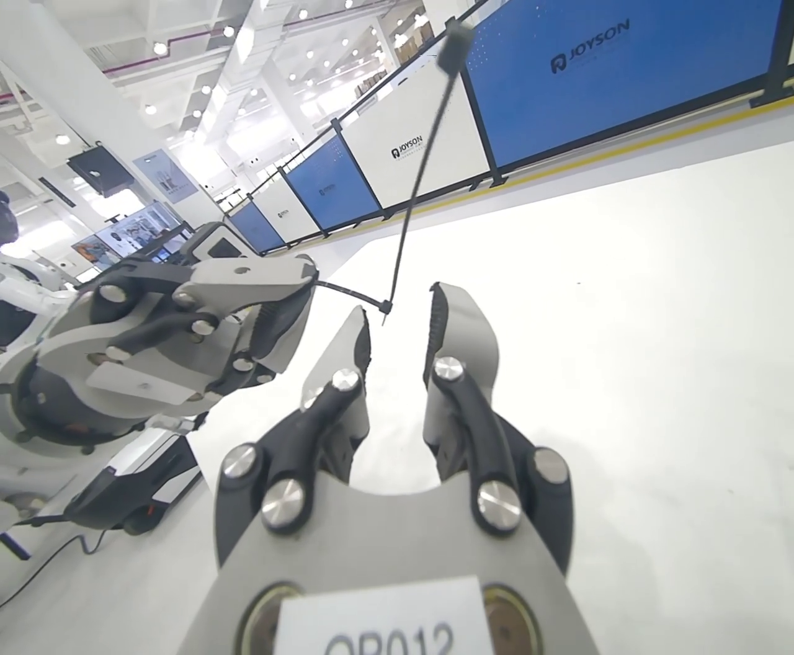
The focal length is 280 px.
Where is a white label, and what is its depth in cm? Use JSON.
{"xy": [439, 617], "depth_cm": 4.2}
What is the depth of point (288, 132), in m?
4.844
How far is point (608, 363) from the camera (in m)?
0.215
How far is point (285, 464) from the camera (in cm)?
6.3
